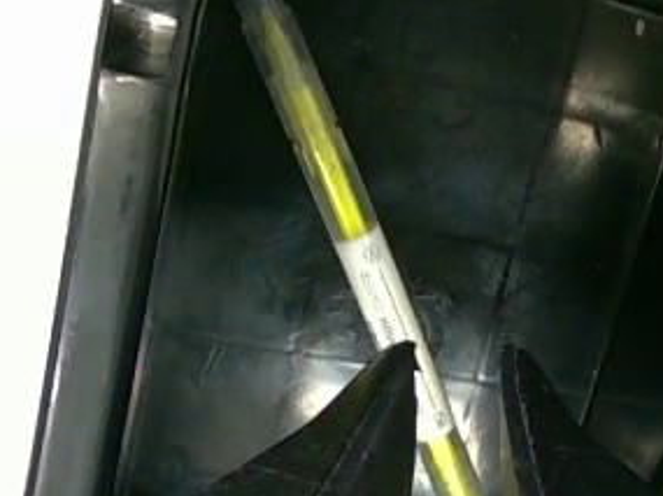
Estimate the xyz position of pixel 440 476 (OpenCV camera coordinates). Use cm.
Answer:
(2.3, 4.8, 19.0)

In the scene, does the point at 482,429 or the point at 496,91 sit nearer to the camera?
the point at 496,91

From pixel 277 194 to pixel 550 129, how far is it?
0.188ft

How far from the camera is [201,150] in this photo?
0.596 ft

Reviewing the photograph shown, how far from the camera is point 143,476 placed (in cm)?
20.1

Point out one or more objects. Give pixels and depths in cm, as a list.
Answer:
- tray wall (110,189): 10.6 cm
- thin yellow pen (336,199): 17.6 cm

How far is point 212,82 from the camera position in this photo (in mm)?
178

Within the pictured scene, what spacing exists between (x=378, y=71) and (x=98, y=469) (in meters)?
0.097

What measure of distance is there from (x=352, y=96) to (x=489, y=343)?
62 mm

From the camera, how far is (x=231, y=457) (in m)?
0.099

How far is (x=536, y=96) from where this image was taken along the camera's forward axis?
185 mm

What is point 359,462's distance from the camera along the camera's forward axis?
0.374 feet

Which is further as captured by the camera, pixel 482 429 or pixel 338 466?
pixel 482 429

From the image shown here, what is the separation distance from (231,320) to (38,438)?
0.080 m

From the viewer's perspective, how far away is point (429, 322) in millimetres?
197

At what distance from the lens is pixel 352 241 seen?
17.7 centimetres

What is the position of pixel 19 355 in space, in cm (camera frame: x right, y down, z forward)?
(-6.1, 2.1, 19.4)

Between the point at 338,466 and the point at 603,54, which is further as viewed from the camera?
the point at 603,54
